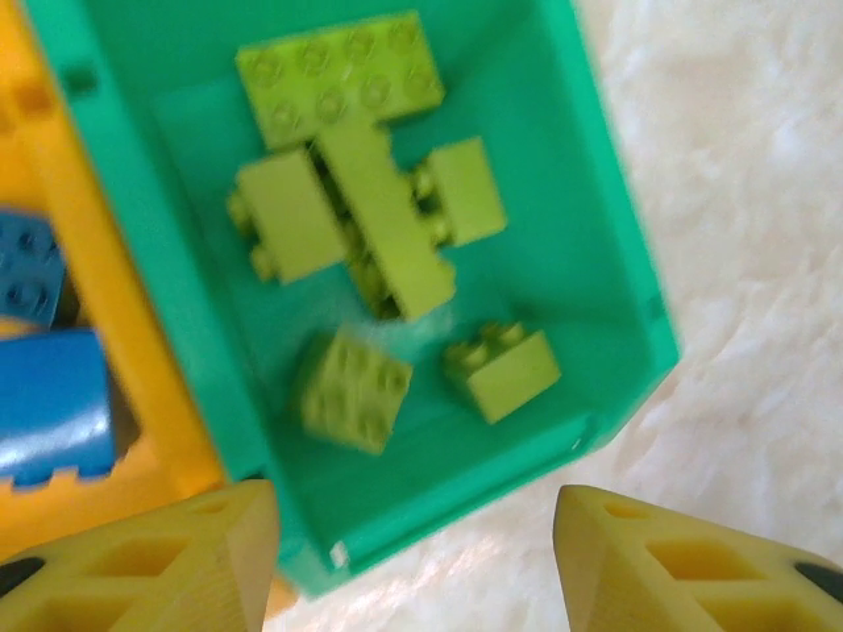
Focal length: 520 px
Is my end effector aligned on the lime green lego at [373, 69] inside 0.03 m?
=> No
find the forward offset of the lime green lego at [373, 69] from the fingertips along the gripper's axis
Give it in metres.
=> Around 0.121 m
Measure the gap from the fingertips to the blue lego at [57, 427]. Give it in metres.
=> Around 0.108 m
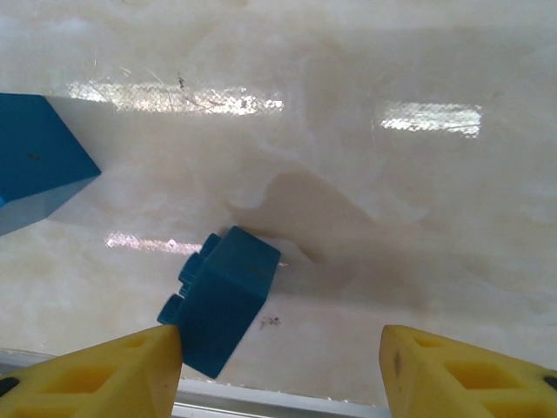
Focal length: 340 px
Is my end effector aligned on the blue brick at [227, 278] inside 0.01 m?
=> No
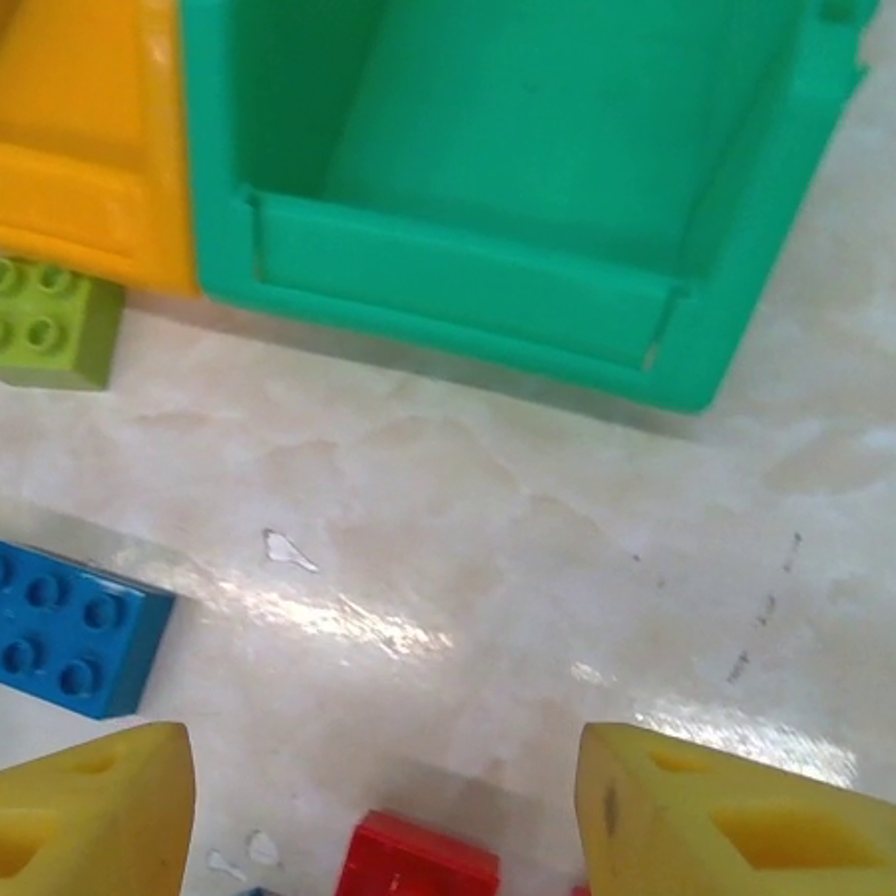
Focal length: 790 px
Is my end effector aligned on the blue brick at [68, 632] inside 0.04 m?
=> No
